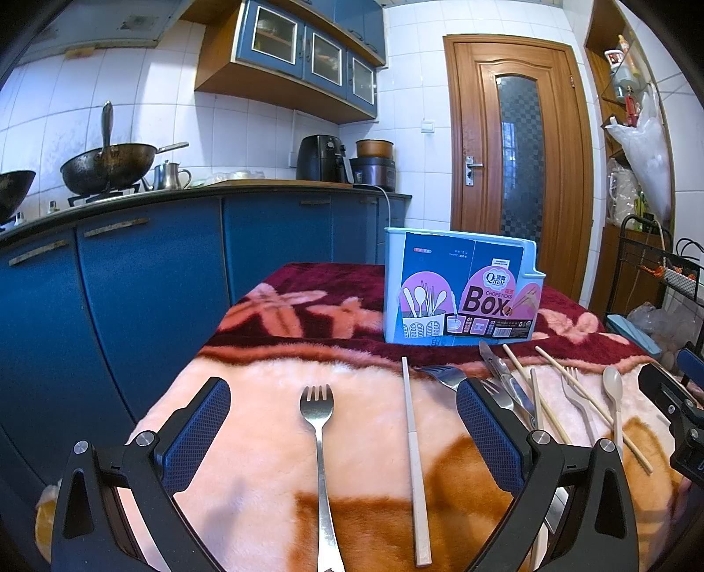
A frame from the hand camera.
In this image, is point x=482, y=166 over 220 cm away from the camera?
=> Nope
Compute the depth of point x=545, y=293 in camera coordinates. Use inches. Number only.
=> 16.7
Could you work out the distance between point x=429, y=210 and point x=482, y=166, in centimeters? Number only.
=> 43.7
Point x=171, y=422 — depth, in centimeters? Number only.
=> 7.1
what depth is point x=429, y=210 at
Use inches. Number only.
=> 60.2
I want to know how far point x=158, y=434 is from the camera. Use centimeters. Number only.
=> 6.4
